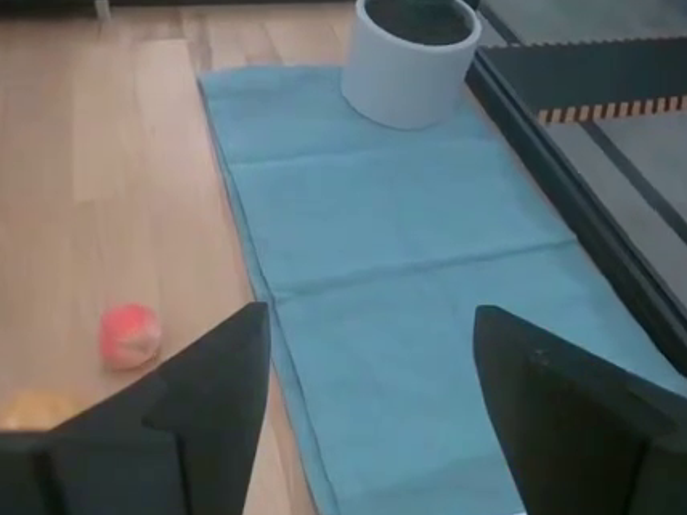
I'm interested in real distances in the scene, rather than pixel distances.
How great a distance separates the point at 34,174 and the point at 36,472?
360 millimetres

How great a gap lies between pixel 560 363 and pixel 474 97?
0.43 metres

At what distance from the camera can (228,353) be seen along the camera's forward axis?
0.269 feet

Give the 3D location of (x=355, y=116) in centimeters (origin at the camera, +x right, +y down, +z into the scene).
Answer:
(0.9, -11.5, 42.4)

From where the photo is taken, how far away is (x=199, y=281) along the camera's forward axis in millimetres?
309

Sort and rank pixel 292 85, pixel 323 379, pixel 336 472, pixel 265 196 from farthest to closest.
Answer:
pixel 292 85 → pixel 265 196 → pixel 323 379 → pixel 336 472

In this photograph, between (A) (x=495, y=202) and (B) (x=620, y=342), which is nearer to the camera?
(B) (x=620, y=342)

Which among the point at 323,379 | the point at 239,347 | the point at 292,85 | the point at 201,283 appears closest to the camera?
the point at 239,347

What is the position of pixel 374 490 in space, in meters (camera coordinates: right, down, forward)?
(0.015, 0.112, 0.252)

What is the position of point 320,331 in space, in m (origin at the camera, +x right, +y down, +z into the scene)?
(-0.014, 0.042, 0.300)

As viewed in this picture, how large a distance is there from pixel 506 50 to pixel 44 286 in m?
2.18

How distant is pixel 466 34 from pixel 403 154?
10.4cm

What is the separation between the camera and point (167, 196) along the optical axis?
345 mm

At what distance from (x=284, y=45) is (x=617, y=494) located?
475 mm

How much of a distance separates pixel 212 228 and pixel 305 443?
149 millimetres

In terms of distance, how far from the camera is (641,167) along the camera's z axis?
73.52 inches

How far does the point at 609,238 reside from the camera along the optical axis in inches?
14.25

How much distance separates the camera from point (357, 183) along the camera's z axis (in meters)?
0.38

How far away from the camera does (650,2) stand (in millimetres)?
2664

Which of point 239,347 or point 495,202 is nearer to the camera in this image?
point 239,347

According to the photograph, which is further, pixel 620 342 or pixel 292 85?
pixel 292 85

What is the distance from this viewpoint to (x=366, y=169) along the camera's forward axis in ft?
1.27

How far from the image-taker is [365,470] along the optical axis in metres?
0.26
